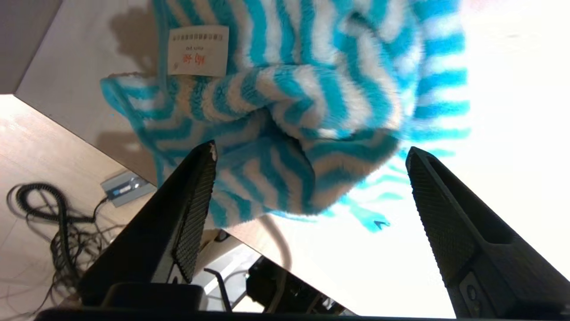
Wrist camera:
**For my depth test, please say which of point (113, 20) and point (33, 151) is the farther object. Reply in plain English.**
Point (33, 151), it's more distant.

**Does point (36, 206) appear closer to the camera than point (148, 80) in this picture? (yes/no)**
no

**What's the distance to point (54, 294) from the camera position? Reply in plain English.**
1140 millimeters, roughly.

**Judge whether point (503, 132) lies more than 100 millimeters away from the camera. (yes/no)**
yes

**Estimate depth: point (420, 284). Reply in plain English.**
Close to 270 millimeters.

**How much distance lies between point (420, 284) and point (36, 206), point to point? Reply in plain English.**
About 1242 millimeters, straight-line.

